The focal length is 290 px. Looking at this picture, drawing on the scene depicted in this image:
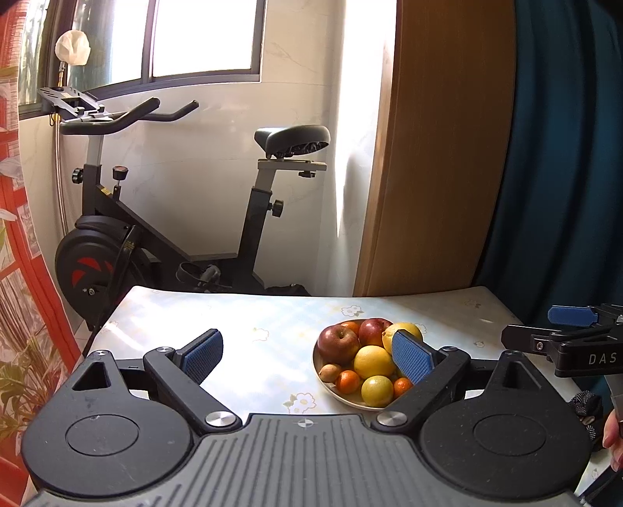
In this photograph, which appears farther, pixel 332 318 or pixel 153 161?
pixel 153 161

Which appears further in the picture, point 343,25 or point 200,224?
point 200,224

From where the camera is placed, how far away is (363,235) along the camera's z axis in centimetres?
65.0

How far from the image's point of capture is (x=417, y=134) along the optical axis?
1.628 feet

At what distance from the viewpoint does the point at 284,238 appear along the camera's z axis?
124.8 cm

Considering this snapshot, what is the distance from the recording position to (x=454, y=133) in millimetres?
499

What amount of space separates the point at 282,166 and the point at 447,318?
1.977 ft

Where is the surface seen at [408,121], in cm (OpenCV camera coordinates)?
(19.2, -26.7, 48.2)

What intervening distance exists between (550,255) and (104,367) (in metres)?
0.775

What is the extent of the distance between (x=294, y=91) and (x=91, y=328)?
1.311 meters

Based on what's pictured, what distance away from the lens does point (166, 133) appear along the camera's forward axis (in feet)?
3.146

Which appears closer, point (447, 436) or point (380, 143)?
point (447, 436)

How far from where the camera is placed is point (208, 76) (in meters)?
0.969

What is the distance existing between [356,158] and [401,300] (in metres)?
0.376

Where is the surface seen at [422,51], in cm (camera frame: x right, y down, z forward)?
(21.8, -40.0, 41.0)

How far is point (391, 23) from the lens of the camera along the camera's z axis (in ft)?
1.319

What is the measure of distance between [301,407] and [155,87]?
1175 millimetres

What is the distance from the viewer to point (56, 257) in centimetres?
81.6

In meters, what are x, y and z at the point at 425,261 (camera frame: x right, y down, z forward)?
(0.278, -0.005, 0.645)

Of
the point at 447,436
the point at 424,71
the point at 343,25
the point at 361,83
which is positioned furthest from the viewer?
the point at 343,25

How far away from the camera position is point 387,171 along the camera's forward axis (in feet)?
1.742

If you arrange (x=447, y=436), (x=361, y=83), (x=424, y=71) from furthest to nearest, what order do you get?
1. (x=361, y=83)
2. (x=424, y=71)
3. (x=447, y=436)

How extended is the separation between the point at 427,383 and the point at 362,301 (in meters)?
0.561
